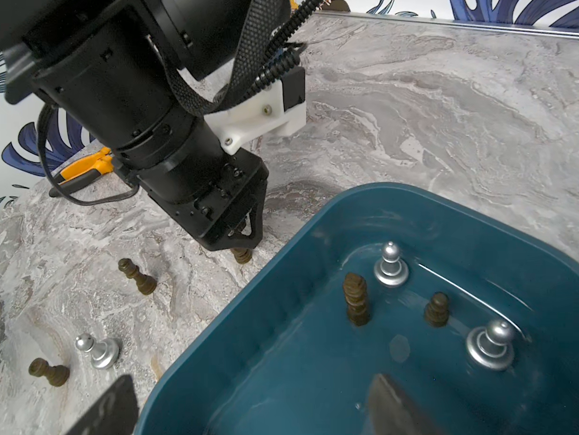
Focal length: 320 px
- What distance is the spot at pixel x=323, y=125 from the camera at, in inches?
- roughly 16.1 in
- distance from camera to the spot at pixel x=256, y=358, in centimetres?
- roughly 24.3 cm
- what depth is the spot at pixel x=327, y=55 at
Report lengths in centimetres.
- roughly 51.1 cm
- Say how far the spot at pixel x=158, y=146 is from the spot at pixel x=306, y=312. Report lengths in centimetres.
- roughly 16.7 cm
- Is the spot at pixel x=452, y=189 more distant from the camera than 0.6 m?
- no
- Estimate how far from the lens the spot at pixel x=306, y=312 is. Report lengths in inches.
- roughly 10.3 in
